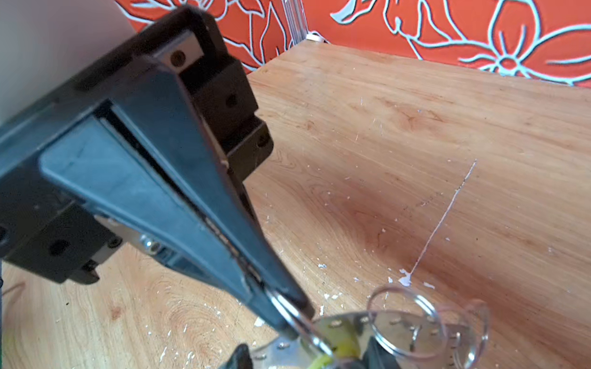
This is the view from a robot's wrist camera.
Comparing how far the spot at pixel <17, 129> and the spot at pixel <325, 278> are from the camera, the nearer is the spot at pixel <17, 129>.
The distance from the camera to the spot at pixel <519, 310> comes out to 25 centimetres.
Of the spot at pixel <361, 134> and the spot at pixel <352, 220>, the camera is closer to the spot at pixel <352, 220>.
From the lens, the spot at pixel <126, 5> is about 60 centimetres away.
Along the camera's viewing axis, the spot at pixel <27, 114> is 10 centimetres out.
